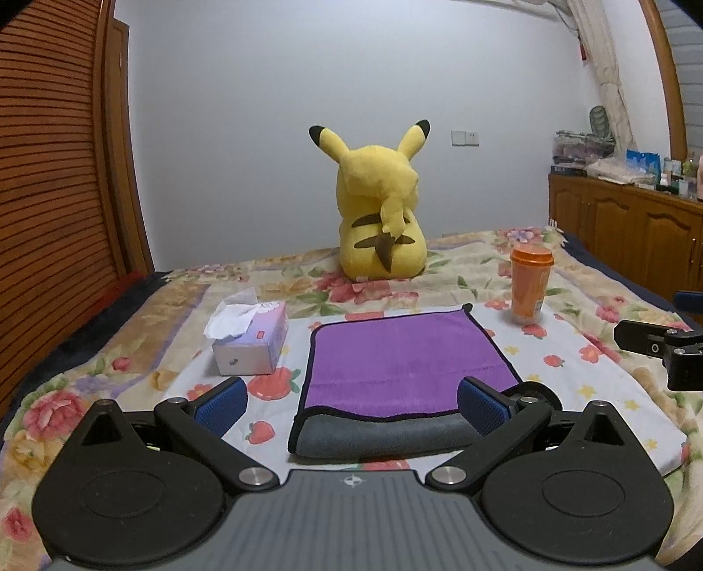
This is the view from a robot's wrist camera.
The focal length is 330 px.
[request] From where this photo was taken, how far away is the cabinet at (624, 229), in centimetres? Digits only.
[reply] 116.9
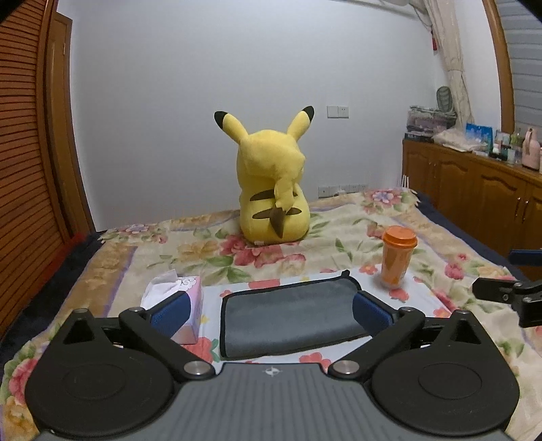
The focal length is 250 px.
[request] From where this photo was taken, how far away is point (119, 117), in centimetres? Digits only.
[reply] 142.3
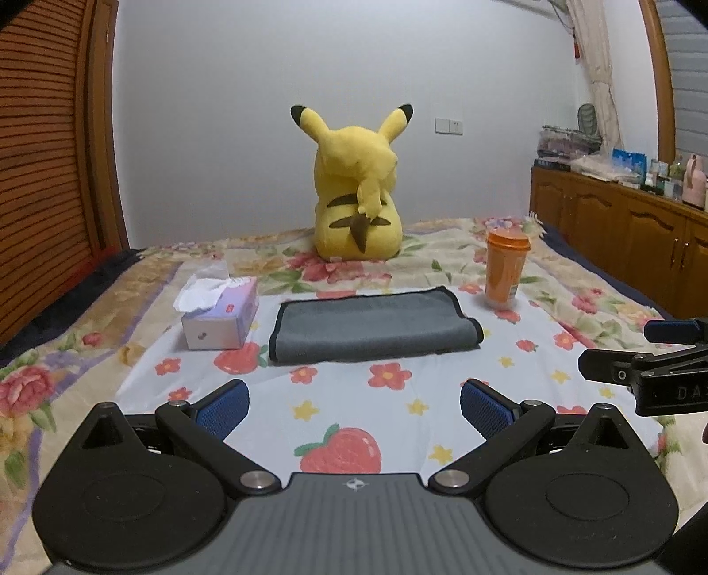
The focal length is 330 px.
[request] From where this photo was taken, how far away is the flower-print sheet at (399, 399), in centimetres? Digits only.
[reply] 37.5
